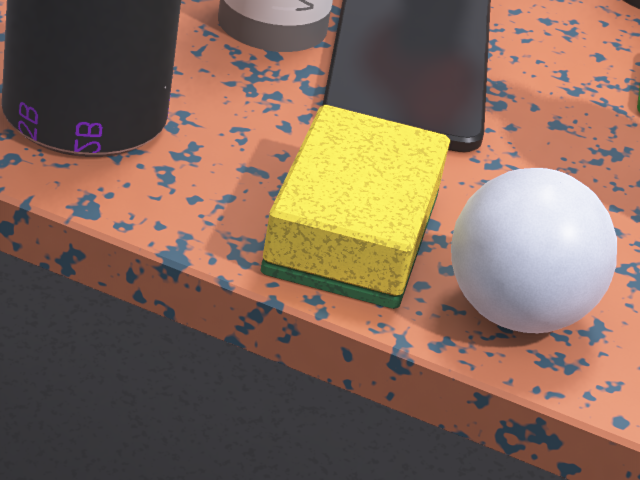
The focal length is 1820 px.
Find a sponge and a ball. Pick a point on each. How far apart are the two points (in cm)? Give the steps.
Sponge: pixel (355, 206), depth ≈ 73.3 cm
Ball: pixel (534, 250), depth ≈ 69.2 cm
Difference across the image ≈ 7.0 cm
Depth difference = 73.3 − 69.2 = 4.1 cm
Distance = √(difference across the image² + depth difference²) = √(7.0² + 4.1²) = 8.1 cm
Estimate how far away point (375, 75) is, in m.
0.87
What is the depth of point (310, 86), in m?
0.86
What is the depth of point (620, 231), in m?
0.80
